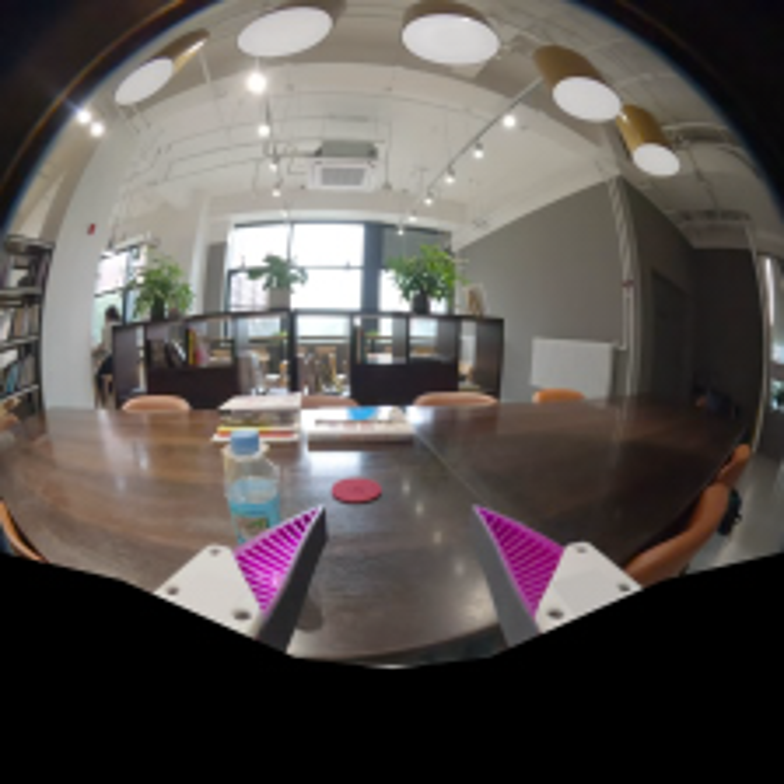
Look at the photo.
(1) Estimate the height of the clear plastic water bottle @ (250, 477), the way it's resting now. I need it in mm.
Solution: 168 millimetres.
